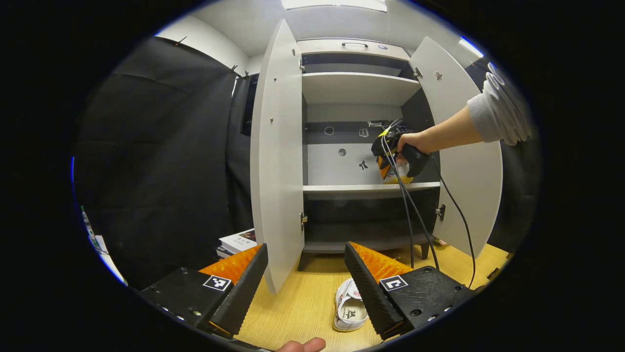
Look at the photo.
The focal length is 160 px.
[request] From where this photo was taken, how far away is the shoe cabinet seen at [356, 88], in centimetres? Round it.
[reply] 53 centimetres or so.
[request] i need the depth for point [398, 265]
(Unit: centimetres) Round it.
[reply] That's 9 centimetres.
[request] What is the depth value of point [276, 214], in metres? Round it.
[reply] Estimated at 0.26 metres.
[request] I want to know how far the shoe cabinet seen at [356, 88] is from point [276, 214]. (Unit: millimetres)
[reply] approx 618 millimetres
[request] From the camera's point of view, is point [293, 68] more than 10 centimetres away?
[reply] yes
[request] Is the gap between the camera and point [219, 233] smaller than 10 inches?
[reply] no
